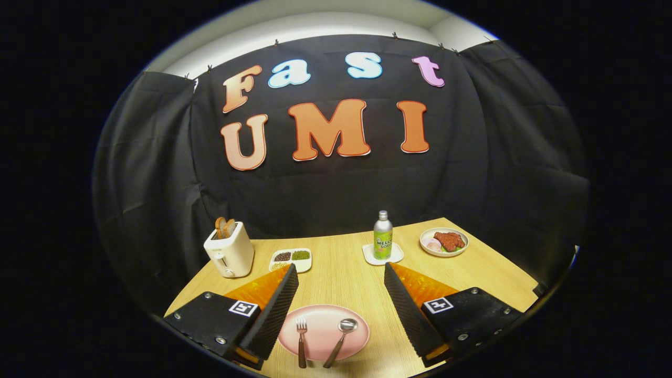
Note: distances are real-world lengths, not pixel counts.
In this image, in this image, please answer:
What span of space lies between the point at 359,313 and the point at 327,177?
628 mm

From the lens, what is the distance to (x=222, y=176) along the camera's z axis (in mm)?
787

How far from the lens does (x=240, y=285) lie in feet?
1.32

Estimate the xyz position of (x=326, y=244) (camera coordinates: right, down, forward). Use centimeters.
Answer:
(-5.5, 22.2, 65.5)

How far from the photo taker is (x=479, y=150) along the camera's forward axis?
71.0 cm

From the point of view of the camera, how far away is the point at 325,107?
0.69 m

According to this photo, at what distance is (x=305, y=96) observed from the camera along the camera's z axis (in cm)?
67.8

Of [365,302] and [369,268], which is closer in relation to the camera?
[365,302]

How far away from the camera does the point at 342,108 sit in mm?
693

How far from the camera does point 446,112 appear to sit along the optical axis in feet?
2.21

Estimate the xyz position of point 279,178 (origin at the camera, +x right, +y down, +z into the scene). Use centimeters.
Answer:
(-29.0, -9.7, 78.0)

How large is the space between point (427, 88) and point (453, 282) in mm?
984

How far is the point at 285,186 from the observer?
2.590ft

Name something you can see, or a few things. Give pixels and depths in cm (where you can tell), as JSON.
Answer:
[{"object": "wooden table", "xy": [340, 267], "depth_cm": 50.6}, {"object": "spoon", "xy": [340, 336]}, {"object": "bottle", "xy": [382, 236], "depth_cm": 48.3}, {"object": "fork", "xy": [301, 330]}, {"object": "pink plate", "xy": [325, 319], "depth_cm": 29.0}, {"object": "toaster", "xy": [230, 251], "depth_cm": 40.8}]

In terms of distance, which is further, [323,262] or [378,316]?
[323,262]

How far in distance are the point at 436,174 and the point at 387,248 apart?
1.727 ft

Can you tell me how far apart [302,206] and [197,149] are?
0.76 meters

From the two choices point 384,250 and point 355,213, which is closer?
point 384,250
